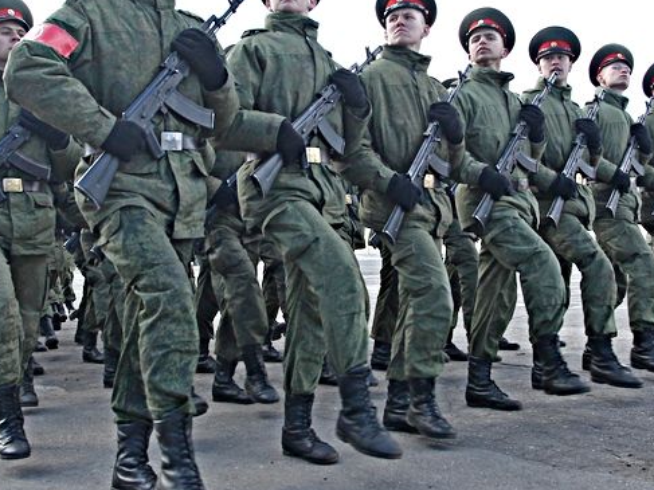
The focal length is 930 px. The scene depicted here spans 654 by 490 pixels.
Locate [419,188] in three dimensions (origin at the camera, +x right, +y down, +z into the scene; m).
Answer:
(0.46, -0.29, 4.77)

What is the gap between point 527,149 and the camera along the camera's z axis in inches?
237

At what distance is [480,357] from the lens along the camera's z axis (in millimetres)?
5344

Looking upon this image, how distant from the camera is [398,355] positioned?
4692 millimetres

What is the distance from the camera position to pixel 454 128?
5.08 metres

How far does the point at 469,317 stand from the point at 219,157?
2051 mm

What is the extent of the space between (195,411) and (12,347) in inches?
57.9

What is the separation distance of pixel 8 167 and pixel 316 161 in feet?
5.19

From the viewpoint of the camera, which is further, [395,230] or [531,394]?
[531,394]

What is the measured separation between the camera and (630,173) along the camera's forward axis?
7.10 m

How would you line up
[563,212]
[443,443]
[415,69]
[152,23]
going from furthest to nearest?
[563,212]
[415,69]
[443,443]
[152,23]

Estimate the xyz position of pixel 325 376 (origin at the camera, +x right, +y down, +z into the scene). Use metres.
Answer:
(-0.02, 0.90, 6.46)

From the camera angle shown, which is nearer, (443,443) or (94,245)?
(94,245)

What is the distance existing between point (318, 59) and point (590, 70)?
373 centimetres

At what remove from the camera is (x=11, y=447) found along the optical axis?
161 inches

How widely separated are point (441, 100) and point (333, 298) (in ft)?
5.71

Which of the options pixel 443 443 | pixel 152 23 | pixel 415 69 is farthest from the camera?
pixel 415 69

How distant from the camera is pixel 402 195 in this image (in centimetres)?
457

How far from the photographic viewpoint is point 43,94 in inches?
128

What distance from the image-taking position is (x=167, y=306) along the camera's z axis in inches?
128

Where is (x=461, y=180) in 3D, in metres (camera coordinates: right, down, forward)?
(0.75, -0.37, 5.37)

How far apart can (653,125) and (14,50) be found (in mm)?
5698

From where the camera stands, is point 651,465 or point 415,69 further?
point 415,69
